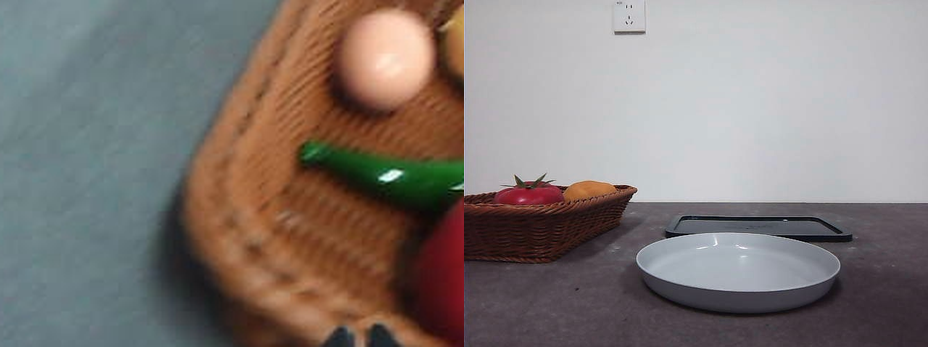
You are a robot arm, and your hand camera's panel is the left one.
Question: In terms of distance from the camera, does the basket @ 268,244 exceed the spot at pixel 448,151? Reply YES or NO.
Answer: NO

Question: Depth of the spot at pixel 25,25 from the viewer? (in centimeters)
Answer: Roughly 33.1 cm

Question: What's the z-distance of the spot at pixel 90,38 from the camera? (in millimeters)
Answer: Roughly 341 mm

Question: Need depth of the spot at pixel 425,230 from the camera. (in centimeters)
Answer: Roughly 33.1 cm

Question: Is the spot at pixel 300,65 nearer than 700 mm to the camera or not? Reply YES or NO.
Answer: YES

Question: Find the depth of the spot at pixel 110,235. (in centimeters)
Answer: Roughly 28.0 cm

